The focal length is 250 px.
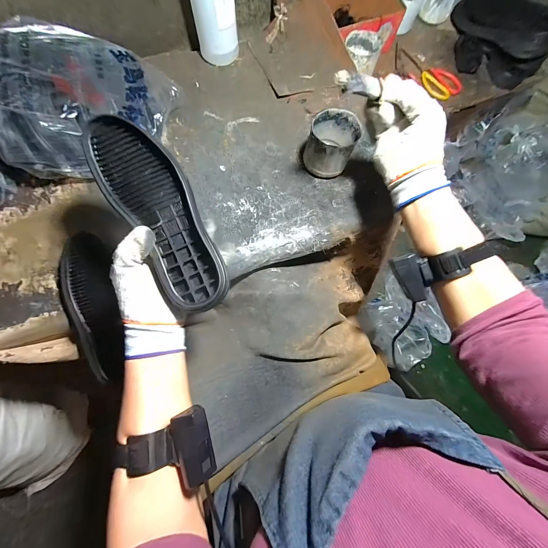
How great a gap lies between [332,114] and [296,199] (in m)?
0.169

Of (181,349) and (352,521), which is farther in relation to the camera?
(181,349)

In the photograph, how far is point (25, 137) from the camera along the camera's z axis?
40.9 centimetres

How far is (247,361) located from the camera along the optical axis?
49.8 cm

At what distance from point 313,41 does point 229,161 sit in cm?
37.4

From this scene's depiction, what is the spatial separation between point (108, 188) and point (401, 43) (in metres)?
0.878

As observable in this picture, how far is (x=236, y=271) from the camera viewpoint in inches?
18.54

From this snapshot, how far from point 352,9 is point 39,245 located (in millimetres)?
973

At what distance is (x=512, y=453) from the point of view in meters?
0.226

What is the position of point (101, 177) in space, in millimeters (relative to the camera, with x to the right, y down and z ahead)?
(-219, -123, 315)

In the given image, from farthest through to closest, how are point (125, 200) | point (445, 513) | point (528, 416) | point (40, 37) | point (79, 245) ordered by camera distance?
point (40, 37) > point (79, 245) > point (125, 200) > point (528, 416) > point (445, 513)

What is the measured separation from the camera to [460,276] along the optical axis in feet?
1.040

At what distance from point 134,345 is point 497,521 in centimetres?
34.6

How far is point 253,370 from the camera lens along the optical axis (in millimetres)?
489

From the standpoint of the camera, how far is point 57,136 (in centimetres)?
42.0

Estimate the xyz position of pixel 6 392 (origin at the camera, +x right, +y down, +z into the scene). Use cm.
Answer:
(-62.4, 27.6, 57.7)

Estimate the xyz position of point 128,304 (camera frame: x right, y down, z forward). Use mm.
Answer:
(-174, 36, 296)

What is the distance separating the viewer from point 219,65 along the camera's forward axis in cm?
60.2

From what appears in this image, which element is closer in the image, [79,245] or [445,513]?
[445,513]

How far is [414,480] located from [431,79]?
90.7 centimetres

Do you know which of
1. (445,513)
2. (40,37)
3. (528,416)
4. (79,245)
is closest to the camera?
(445,513)

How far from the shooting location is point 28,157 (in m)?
0.421
